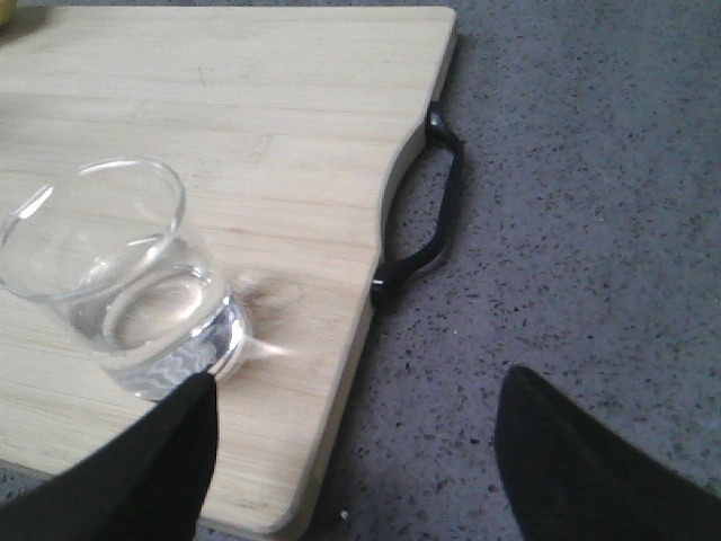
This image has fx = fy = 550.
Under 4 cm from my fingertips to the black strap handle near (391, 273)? nope
